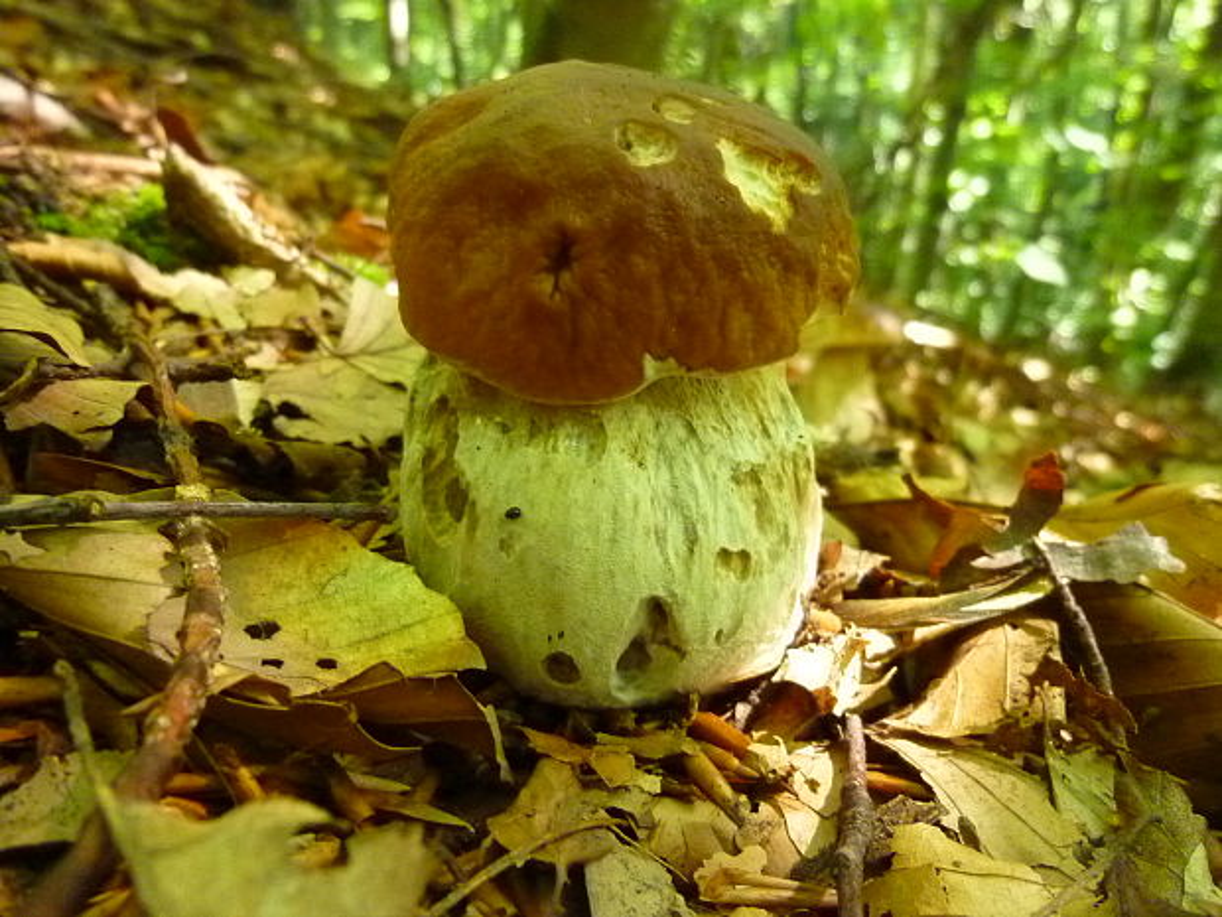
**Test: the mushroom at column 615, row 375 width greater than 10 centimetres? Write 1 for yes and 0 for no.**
0

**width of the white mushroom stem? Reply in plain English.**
roughly 7.1 centimetres

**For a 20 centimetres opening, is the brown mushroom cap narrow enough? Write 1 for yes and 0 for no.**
1

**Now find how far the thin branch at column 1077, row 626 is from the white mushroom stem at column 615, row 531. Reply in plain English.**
Straight line: 10.1 centimetres.

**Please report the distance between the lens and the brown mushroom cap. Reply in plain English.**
The camera is 18.9 centimetres from the brown mushroom cap.

